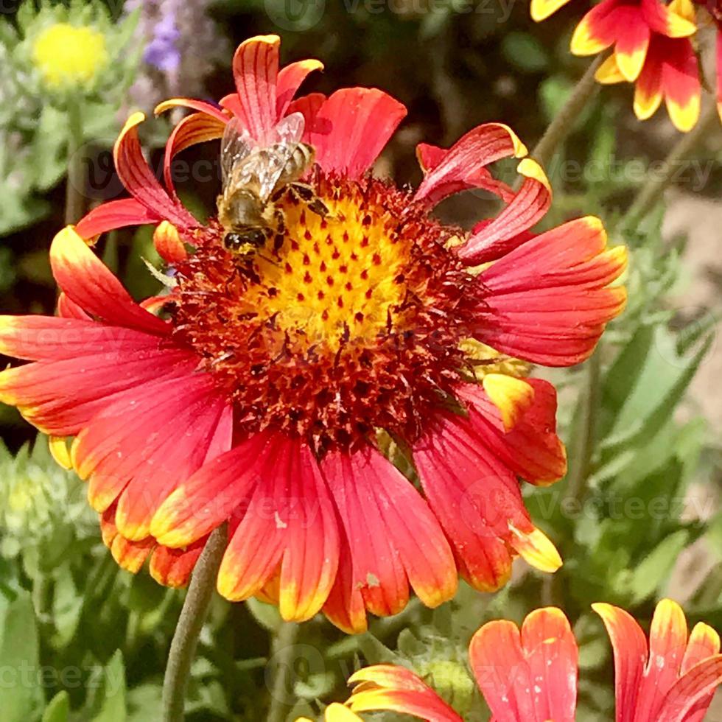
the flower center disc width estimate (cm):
2.6
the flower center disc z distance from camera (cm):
14.1
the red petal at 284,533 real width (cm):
0.8
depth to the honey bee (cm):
14.6
